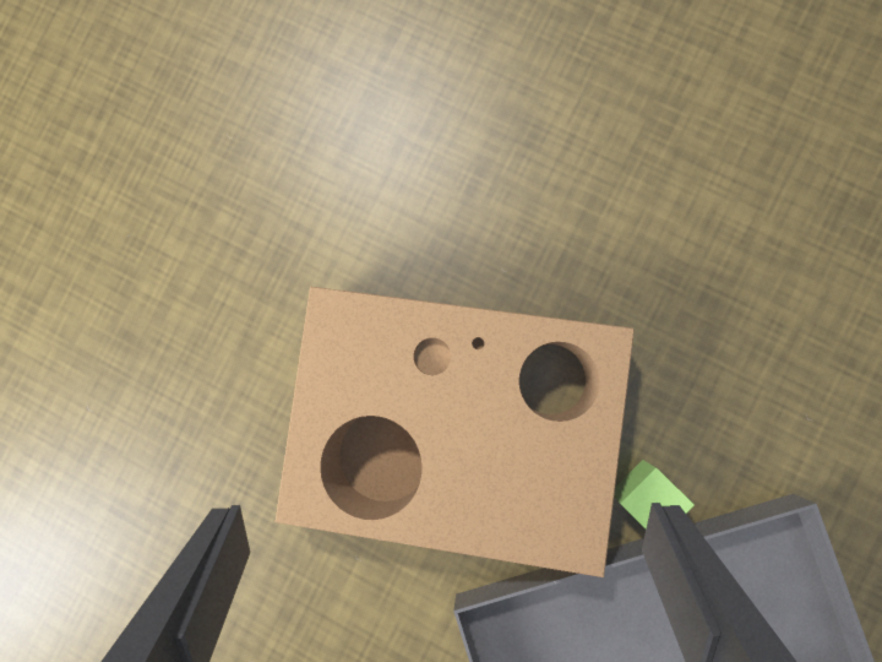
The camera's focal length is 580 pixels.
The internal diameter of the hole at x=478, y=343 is 0.6 centimeters.
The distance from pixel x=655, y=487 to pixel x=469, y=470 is 8.9 centimeters.
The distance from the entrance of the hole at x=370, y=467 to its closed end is 3.7 centimeters.
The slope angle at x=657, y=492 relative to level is 0 deg.
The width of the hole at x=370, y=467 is 4.8 centimeters.
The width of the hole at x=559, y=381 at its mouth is 3.7 centimeters.
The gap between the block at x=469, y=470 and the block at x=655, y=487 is 0.7 centimeters.
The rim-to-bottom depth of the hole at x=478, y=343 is 0.7 centimeters.
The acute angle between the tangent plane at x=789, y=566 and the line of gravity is 90 deg.
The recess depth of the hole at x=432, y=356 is 0.6 centimeters.
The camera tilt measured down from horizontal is 84 deg.
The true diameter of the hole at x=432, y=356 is 1.8 centimeters.
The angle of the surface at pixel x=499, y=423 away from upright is 90 deg.
